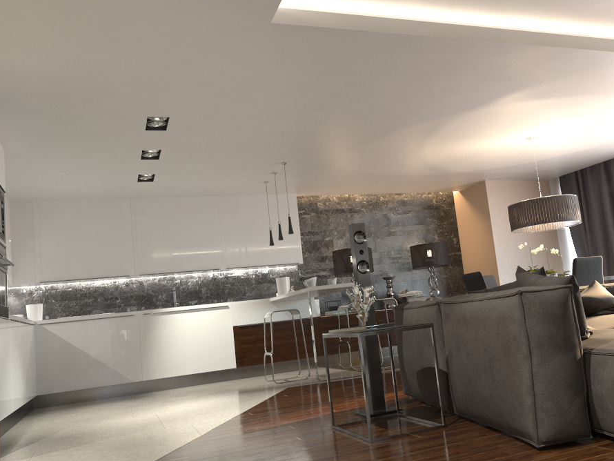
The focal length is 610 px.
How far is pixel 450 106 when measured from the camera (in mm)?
5661

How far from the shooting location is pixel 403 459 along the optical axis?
265 centimetres

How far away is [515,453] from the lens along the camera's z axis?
98.2 inches

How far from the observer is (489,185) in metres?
9.26

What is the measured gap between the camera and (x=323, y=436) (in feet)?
11.2

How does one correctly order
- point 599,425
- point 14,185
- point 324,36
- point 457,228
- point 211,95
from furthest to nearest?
point 457,228, point 14,185, point 211,95, point 324,36, point 599,425

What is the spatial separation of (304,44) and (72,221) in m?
5.00

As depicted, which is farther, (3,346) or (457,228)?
(457,228)

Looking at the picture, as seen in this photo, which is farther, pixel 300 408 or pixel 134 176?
pixel 134 176

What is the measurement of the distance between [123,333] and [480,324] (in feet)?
18.6

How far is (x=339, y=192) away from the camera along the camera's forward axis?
914 centimetres

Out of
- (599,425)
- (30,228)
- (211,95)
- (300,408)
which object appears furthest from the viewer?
(30,228)

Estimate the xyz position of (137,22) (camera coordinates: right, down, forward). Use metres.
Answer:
(-0.99, -1.23, 3.70)

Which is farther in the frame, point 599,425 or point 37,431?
point 37,431

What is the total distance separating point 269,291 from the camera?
29.3ft

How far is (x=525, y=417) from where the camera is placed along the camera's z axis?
8.36 feet

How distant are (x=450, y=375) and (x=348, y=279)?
5.97 metres

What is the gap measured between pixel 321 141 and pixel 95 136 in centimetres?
220

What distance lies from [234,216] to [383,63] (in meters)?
4.51

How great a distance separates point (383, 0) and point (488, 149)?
151 inches

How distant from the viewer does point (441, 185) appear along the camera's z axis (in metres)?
9.39

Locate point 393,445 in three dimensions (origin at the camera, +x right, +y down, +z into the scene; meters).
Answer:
(0.43, 1.06, 2.96)

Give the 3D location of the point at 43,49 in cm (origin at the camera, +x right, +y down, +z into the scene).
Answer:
(-164, -113, 395)
